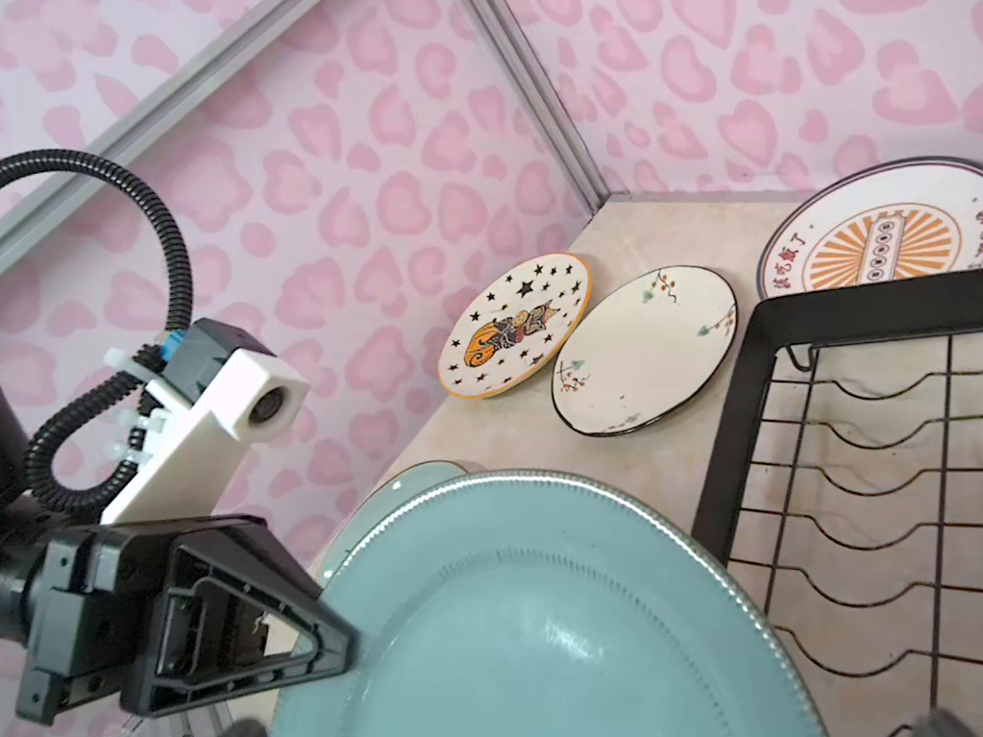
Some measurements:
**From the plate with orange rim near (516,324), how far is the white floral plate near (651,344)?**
roughly 22.1 cm

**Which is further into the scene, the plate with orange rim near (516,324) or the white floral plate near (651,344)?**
the plate with orange rim

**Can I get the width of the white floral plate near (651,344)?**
roughly 19.8 cm

